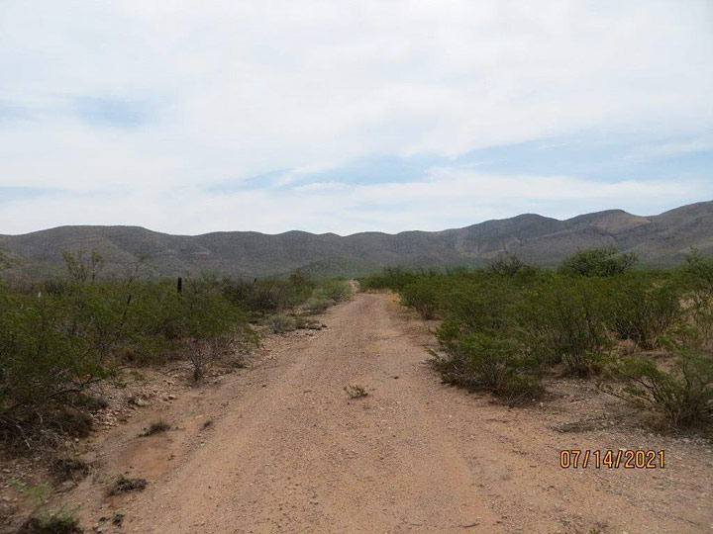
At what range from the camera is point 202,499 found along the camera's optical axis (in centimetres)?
488

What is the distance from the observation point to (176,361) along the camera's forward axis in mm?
12141

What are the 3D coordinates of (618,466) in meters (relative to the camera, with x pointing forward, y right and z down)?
(4.91, 2.63, 2.00)

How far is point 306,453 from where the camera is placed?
5918 mm

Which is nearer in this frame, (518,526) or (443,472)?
(518,526)

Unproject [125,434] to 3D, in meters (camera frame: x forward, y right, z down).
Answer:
(7.28, -3.44, 2.50)

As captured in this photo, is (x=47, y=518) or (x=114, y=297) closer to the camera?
(x=47, y=518)

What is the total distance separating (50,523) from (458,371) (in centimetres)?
633

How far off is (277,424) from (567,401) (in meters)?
4.24

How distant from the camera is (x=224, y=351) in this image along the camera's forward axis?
1254 cm

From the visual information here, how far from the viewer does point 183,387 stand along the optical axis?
10.2 m

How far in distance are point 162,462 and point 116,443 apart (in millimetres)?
1183

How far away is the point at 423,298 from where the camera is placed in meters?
19.4

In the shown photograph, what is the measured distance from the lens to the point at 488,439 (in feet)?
19.5

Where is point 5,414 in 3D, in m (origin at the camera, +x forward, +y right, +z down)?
(5.79, -4.16, 1.75)

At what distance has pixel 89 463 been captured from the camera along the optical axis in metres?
6.09

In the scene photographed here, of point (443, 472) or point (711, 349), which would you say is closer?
point (443, 472)

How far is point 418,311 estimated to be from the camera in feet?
68.9

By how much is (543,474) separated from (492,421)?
177 cm

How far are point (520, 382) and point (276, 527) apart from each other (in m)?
4.66

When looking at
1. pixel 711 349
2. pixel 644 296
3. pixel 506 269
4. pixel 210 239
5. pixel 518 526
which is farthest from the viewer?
pixel 210 239

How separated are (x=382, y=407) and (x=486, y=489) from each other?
3.09 m

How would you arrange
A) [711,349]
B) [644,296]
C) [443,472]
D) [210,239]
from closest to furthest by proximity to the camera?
[443,472], [711,349], [644,296], [210,239]
